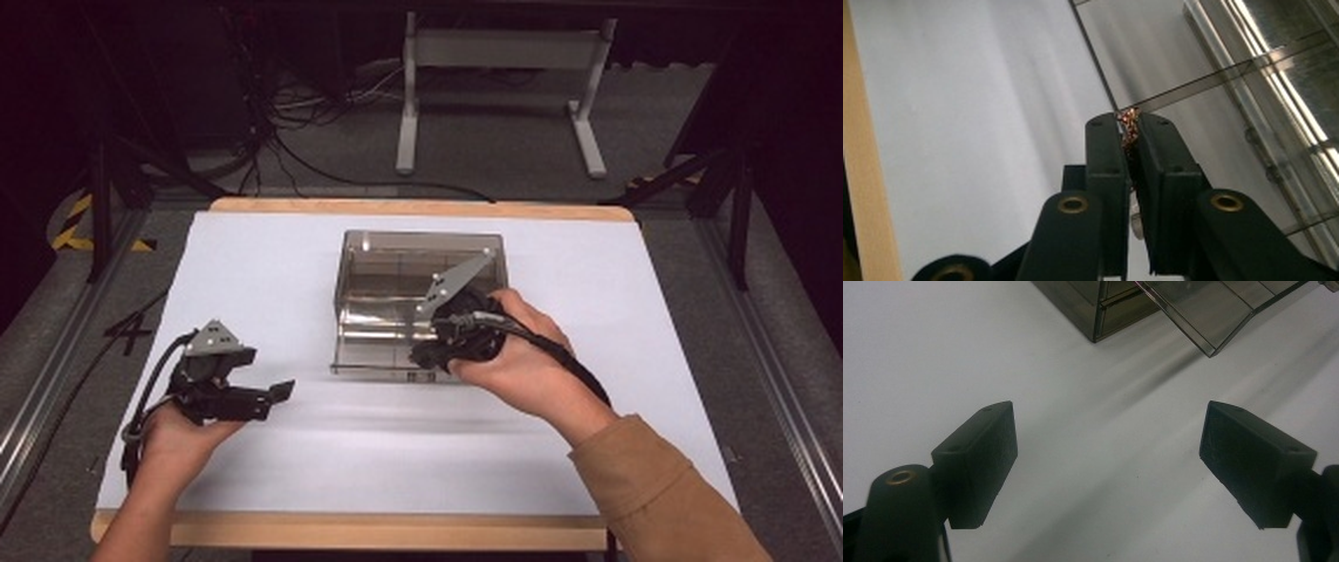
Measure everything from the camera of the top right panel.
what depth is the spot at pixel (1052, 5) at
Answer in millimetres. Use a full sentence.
The range from the camera to the spot at pixel (1052, 5) is 275 mm.
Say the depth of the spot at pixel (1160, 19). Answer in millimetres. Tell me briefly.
The spot at pixel (1160, 19) sits 267 mm from the camera.
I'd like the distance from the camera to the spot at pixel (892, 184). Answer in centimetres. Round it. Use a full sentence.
The spot at pixel (892, 184) appears at a camera distance of 24 cm.
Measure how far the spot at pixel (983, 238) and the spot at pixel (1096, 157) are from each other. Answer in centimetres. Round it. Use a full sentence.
The 3D distance between the spot at pixel (983, 238) and the spot at pixel (1096, 157) comes to 17 cm.
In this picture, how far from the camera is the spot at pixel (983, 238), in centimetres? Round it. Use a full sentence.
The distance from the camera to the spot at pixel (983, 238) is 23 cm.
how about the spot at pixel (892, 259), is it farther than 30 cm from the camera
no
